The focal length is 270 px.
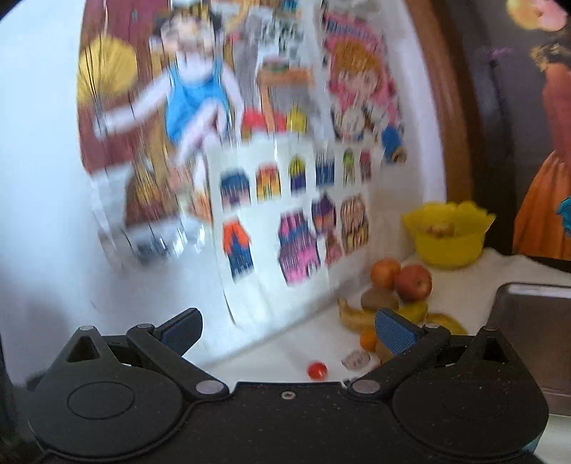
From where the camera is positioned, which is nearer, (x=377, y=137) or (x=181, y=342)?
(x=181, y=342)

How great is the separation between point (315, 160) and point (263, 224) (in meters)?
0.143

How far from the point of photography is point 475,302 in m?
0.392

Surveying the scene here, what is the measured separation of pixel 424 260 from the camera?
23.43 inches

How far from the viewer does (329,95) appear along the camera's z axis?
431mm

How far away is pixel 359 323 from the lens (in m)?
0.392

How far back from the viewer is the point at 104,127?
0.784 feet

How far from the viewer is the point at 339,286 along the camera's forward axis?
1.633 ft

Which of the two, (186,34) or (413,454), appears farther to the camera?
(186,34)

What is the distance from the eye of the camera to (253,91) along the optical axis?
0.348 meters

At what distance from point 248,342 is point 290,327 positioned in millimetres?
80

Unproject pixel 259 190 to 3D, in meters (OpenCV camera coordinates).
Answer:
(-0.040, -0.080, 0.378)

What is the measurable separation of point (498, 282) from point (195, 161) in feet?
1.944

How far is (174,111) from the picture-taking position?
28.9cm

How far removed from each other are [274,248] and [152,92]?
0.944 ft

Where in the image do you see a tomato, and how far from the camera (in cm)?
(317, 370), 32.0 cm

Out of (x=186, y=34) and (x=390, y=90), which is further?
(x=390, y=90)

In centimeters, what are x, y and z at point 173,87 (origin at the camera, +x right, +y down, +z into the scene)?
(-14.9, -20.6, 27.9)
